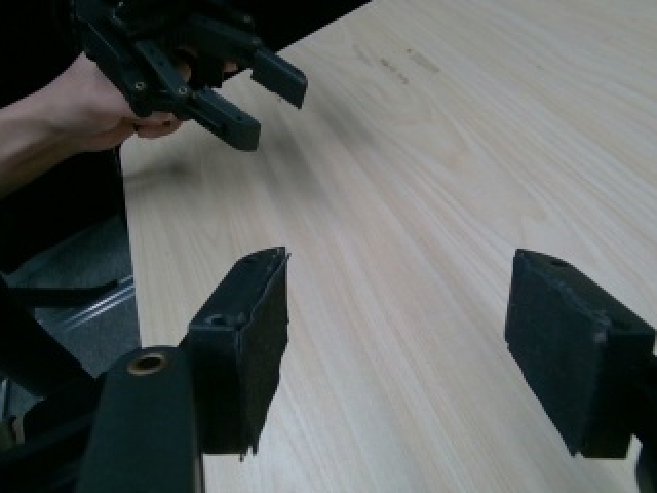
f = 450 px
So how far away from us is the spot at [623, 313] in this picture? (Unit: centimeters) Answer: Maybe 7 cm.
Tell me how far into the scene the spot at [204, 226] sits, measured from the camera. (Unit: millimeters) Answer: About 351 mm from the camera.
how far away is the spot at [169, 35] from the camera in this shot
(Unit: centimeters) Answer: Looks like 29 cm.
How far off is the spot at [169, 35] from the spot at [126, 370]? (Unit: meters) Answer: 0.28 m or so.
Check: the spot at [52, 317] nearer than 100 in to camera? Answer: yes
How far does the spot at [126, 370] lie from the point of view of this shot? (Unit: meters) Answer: About 0.07 m.
